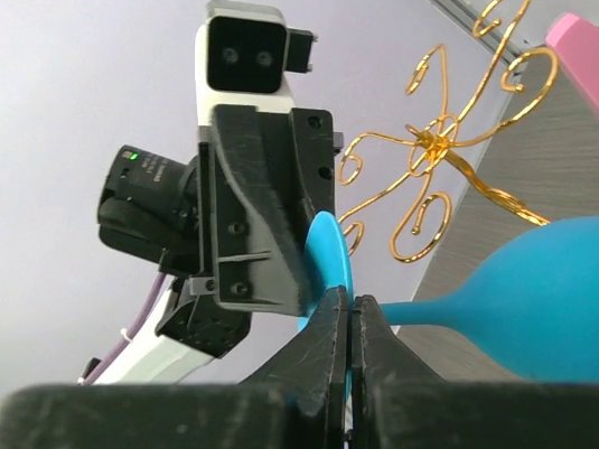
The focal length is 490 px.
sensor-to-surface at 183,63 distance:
78.3 cm
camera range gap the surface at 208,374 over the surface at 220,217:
60.6 cm
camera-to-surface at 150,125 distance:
77.9 cm
